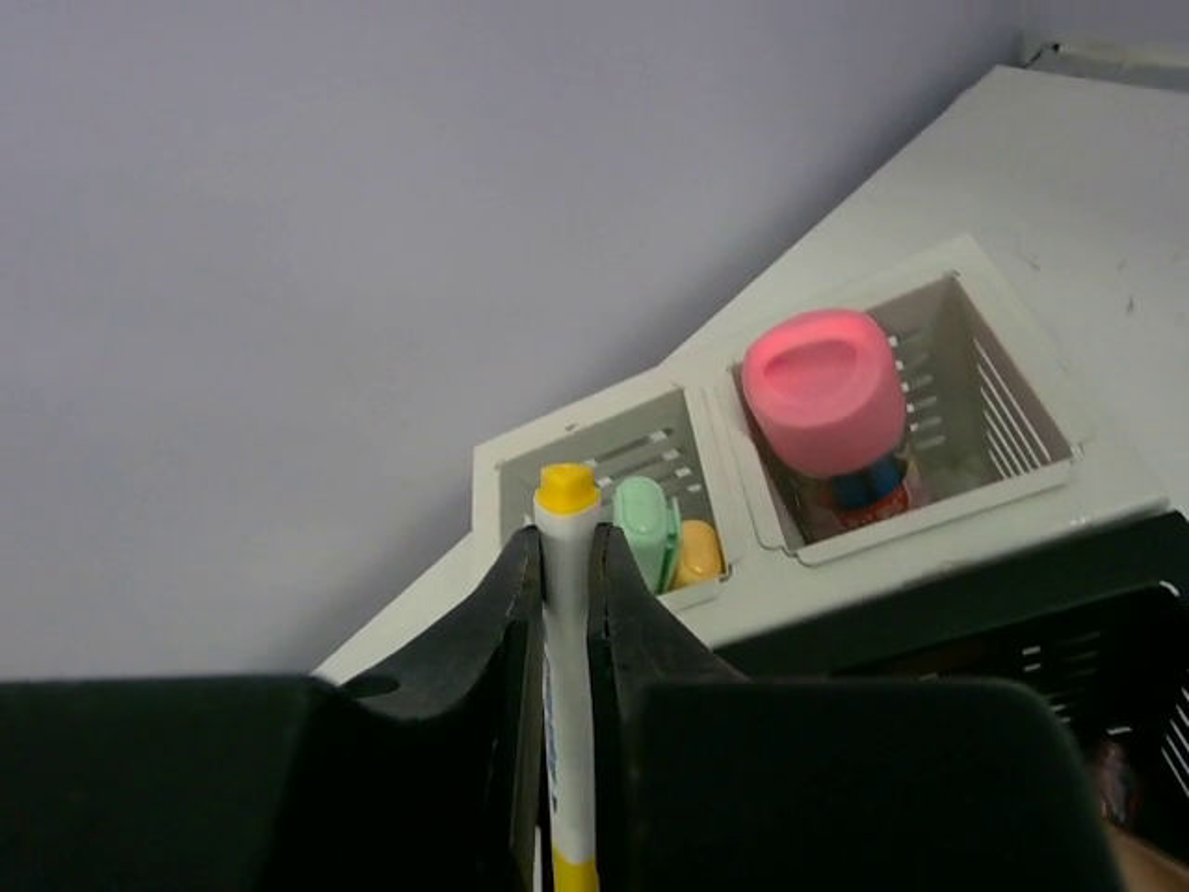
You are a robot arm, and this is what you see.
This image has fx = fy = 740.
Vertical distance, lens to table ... 29.7 cm
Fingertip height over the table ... 18.3 cm
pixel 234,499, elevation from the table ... 9.0 cm
